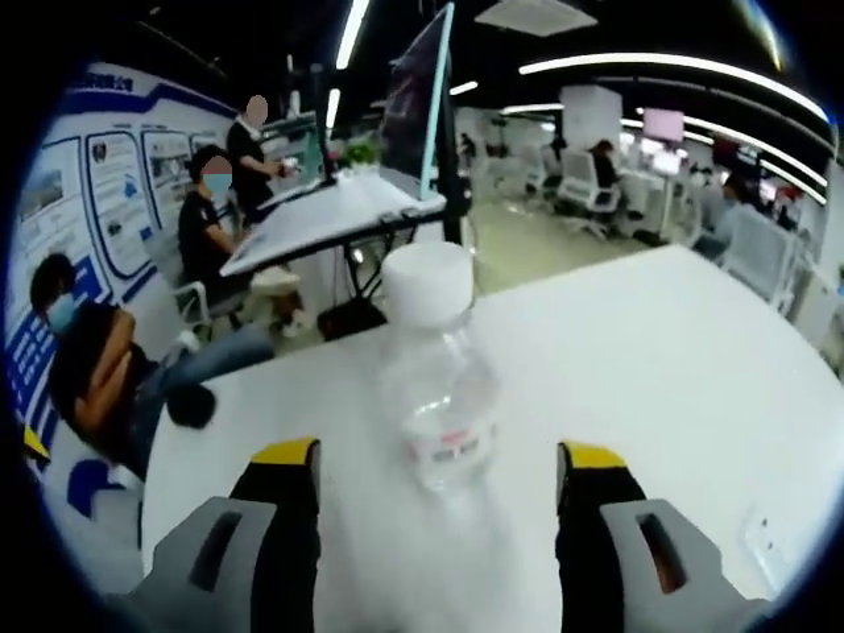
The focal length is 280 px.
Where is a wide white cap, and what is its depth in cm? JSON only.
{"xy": [429, 284], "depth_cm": 9.0}
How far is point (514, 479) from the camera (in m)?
0.19
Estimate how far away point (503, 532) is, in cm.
15.4
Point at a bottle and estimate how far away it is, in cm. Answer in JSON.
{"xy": [438, 379], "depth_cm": 11.1}
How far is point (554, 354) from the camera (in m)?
0.29
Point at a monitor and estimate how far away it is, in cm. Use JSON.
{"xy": [414, 95], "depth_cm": 25.9}
